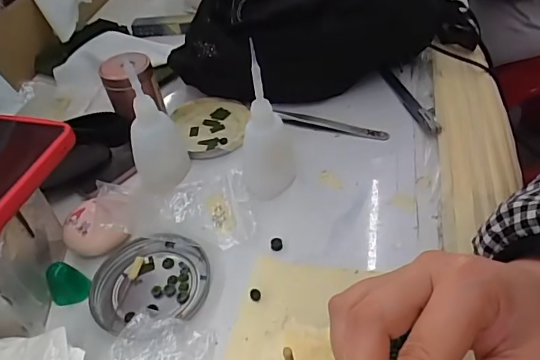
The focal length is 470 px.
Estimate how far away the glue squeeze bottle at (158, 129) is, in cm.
36.7
